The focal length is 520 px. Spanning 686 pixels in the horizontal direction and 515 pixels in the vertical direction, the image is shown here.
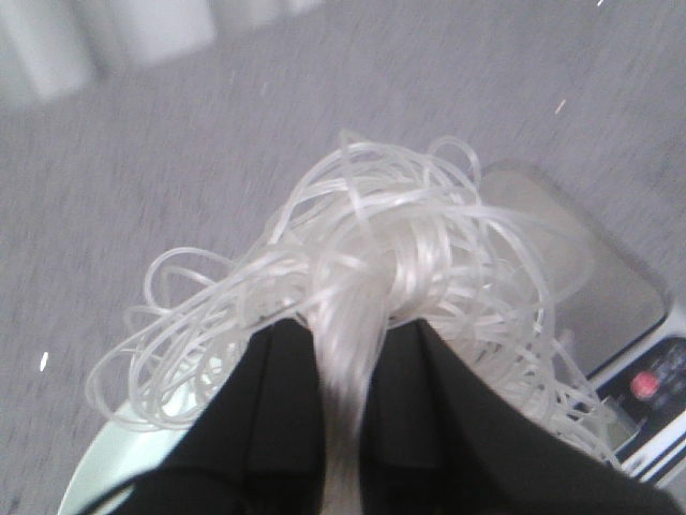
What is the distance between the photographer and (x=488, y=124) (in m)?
0.454

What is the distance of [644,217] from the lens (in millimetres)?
384

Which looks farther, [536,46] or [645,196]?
[536,46]

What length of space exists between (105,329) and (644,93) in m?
0.477

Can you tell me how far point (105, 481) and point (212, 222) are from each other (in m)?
0.185

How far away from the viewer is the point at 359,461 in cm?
9.9

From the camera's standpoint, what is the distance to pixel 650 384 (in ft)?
0.928

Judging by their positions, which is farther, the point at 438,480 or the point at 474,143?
the point at 474,143

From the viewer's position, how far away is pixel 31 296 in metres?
0.360

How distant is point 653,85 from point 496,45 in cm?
14.5

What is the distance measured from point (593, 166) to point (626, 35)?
0.651 ft

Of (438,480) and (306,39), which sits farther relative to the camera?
(306,39)

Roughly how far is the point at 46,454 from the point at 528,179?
0.338 m

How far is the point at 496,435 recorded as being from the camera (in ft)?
0.239

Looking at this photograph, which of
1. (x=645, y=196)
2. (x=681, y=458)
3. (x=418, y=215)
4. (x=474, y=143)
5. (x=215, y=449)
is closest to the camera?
(x=215, y=449)

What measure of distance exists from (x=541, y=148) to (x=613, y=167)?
0.182 ft

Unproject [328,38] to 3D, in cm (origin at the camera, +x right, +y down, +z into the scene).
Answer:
(-1.6, -20.2, 54.4)

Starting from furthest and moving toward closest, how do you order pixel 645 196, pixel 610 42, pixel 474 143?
1. pixel 610 42
2. pixel 474 143
3. pixel 645 196

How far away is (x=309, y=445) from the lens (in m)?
0.076

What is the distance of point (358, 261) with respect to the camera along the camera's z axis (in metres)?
0.110

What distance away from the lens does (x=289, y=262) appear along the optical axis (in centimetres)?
12.8

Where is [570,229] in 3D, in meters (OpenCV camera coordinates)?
(0.143, -0.003, 0.333)

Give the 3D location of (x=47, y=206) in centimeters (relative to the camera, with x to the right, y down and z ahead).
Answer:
(-23.0, -2.1, 41.2)
